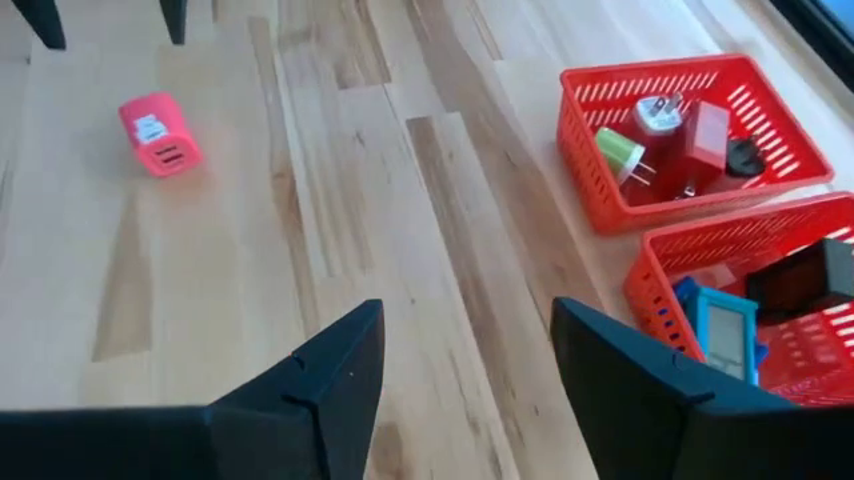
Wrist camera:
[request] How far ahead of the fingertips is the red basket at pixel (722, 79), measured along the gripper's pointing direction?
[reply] 25.1 centimeters
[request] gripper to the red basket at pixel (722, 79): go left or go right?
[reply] right
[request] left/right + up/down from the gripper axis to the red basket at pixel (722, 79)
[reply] right: 20.7 centimeters, up: 5.5 centimeters
